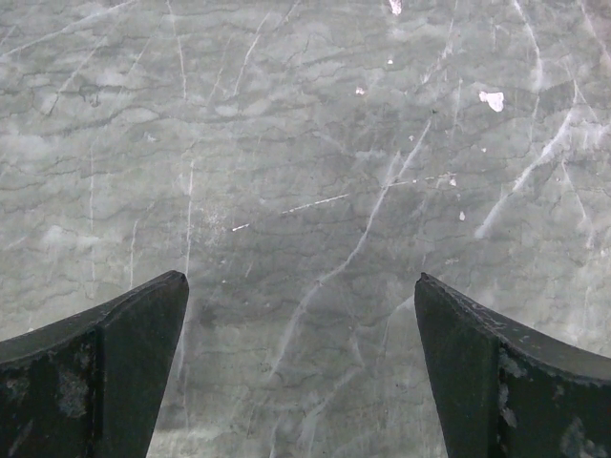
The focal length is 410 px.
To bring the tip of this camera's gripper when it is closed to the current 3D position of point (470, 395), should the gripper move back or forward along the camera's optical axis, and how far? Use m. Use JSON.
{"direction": "back", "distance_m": 0.053}

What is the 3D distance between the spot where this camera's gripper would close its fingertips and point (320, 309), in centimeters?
2.2

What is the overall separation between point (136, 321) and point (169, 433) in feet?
0.22

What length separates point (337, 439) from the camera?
0.496 feet

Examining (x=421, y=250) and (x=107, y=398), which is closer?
(x=107, y=398)

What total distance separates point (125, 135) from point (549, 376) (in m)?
0.18

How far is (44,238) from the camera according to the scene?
0.570 ft

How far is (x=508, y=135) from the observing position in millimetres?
188

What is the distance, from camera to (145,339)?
115 mm

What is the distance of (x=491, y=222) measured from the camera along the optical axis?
0.576 feet

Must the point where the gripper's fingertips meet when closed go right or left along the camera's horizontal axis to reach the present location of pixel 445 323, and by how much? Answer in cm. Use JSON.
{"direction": "right", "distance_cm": 4.1}

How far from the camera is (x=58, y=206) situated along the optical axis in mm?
178

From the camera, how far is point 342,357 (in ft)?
0.52

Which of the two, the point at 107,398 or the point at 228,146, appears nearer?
the point at 107,398

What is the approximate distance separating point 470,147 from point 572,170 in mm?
47

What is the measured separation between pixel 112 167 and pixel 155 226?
0.04m

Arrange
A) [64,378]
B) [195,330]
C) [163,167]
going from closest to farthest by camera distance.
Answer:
[64,378] < [195,330] < [163,167]

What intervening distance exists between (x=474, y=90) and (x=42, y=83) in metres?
0.20

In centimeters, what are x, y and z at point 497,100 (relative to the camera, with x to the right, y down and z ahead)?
(9.2, -6.1, 19.3)

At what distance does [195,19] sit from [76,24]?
58mm

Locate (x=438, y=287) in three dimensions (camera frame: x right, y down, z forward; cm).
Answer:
(4.0, 1.8, 12.3)

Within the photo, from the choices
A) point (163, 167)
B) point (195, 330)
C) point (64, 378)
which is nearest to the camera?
point (64, 378)

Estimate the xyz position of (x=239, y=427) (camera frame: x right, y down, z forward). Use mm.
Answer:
(-25, 74, 153)

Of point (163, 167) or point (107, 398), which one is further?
point (163, 167)

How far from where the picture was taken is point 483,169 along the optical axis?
183 mm

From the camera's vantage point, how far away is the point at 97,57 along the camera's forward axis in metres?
0.20

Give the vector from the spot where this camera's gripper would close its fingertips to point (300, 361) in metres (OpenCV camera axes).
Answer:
(0.000, 0.033, 0.010)
